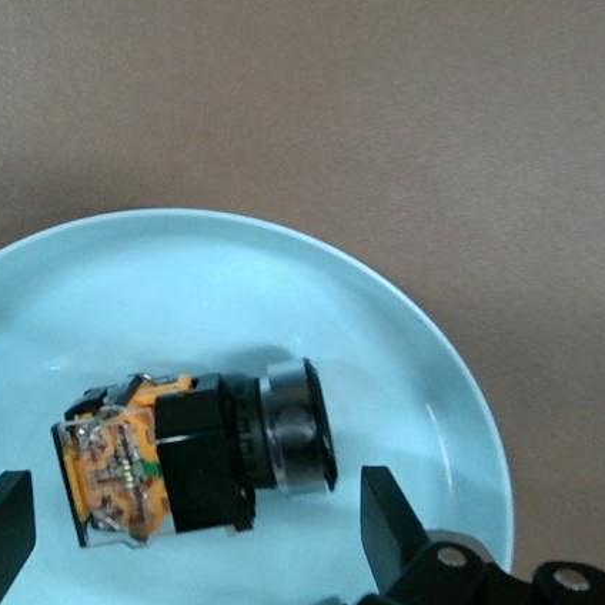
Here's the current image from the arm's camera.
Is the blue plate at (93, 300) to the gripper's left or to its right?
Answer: Should be left.
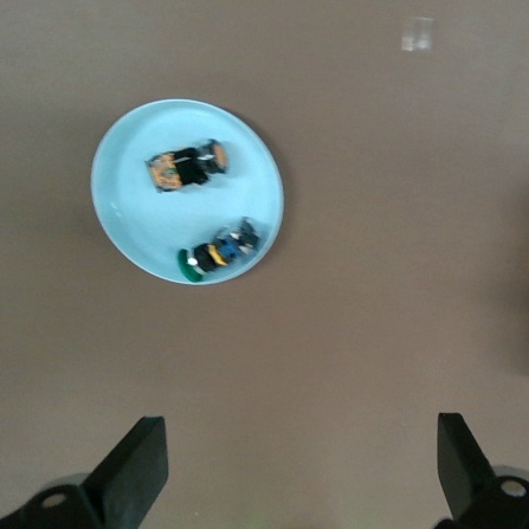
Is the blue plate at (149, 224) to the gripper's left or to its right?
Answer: Should be left.
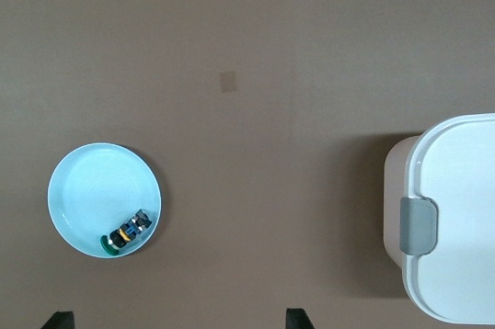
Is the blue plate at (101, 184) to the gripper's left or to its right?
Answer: Should be left.
